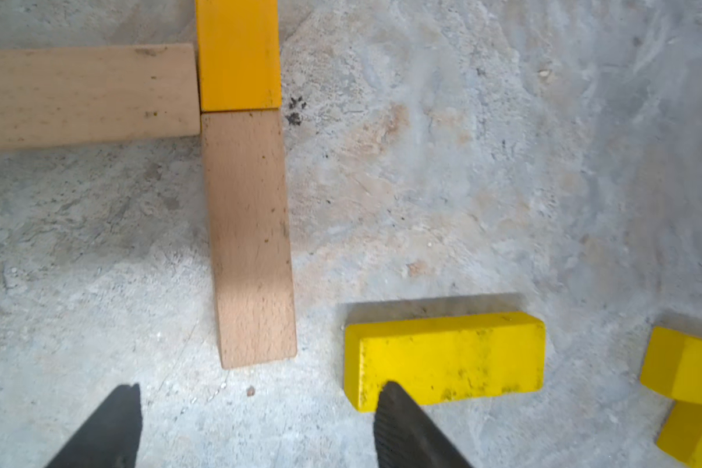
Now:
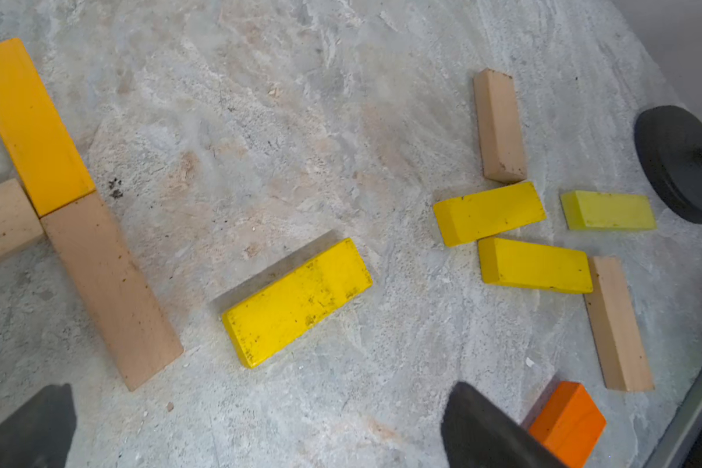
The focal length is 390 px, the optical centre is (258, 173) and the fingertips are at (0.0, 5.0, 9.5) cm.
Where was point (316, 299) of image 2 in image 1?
[467, 375]
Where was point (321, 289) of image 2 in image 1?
[479, 366]
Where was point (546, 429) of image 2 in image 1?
out of view
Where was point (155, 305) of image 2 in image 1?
[288, 289]
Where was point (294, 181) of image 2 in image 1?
[506, 210]
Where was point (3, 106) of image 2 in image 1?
out of view
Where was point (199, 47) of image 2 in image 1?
out of view
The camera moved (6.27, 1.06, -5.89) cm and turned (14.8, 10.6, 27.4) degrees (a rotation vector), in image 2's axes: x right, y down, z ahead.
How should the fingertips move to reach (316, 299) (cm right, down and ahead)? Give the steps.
Same point in image 1: (467, 375)
Lens distortion: small
With the camera's turn undone = (467, 375) rotated by (-14.8, -10.6, -27.4) degrees = (498, 374)
Disparity in x = 498 − 316 = 182 px
Pixels from centre = 498 − 258 = 240 px
Depth = (focal length × move right − pixels from centre × move ahead) ÷ disparity = (390 × 6.27 − 240 × (-5.89)) ÷ 182 = (2445.3 − (-1413.6)) ÷ 182 = 3858.9 ÷ 182 = 21.2 cm
Right of the camera ≈ 3.2 cm
Down from the camera ≈ 6.4 cm
Offset = (right, down, depth) − fingertips = (3.2, 6.4, 21.2) − (0.0, 5.0, 9.5) = (3.2, 1.4, 11.7) cm
Is that point where the fingertips would close? no
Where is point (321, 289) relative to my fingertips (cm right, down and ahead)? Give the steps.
Same point in image 1: (479, 366)
Lens distortion: small
With the camera's turn undone = (479, 366) rotated by (-14.8, -10.6, -27.4) degrees = (501, 358)
Disparity in x = 501 − 321 = 180 px
Pixels from centre = 501 − 258 = 243 px
Depth = (focal length × move right − pixels from centre × move ahead) ÷ disparity = (390 × 6.27 − 243 × (-5.89)) ÷ 180 = (2445.3 − (-1431.27)) ÷ 180 = 3876.57 ÷ 180 = 21.5 cm
Right of the camera ≈ 3.5 cm
Down from the camera ≈ 6.0 cm
Offset = (right, down, depth) − fingertips = (3.5, 6.0, 21.5) − (0.0, 5.0, 9.5) = (3.5, 1.0, 12.0) cm
Is that point where the fingertips would close? no
